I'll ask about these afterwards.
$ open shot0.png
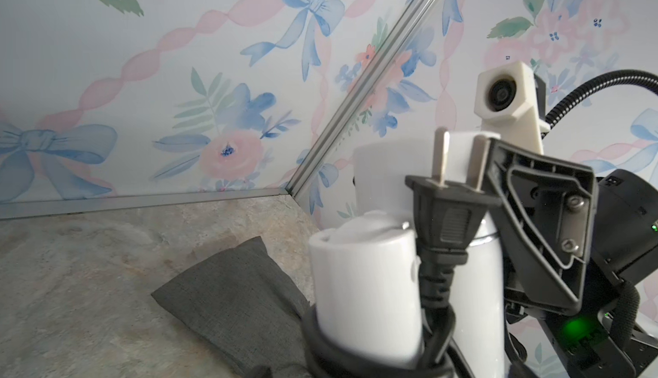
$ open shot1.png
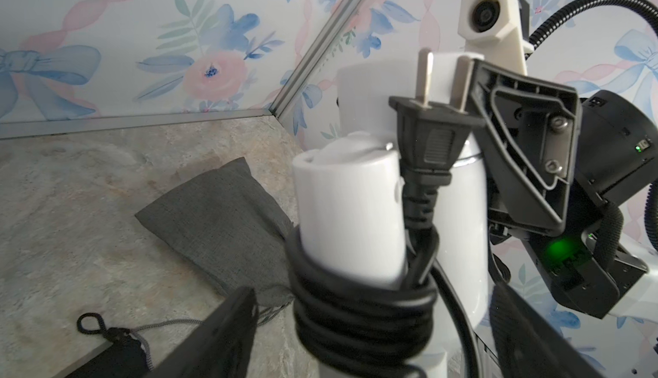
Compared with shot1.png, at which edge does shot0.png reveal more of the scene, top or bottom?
top
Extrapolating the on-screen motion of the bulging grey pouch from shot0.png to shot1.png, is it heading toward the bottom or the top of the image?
the top
